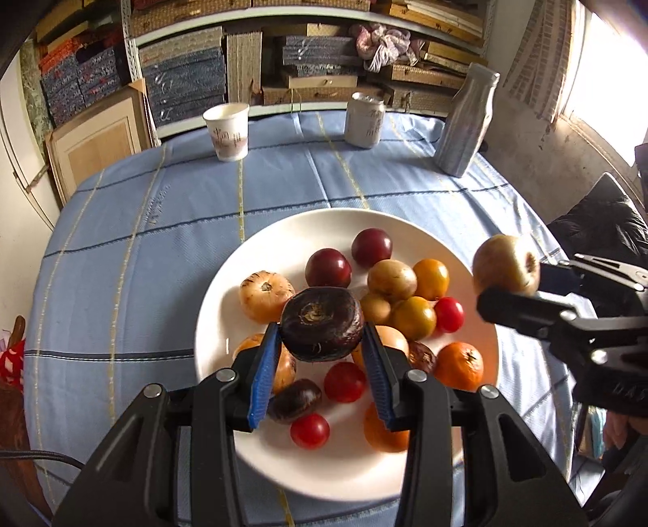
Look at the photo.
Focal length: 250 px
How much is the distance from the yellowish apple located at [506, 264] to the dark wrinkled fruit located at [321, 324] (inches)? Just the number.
3.6

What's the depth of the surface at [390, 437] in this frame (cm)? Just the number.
12.4

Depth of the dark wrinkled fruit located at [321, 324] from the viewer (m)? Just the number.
0.107

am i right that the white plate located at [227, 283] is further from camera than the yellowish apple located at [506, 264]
yes

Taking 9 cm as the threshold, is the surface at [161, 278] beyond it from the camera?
yes

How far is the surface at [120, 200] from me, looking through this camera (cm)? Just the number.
30.1

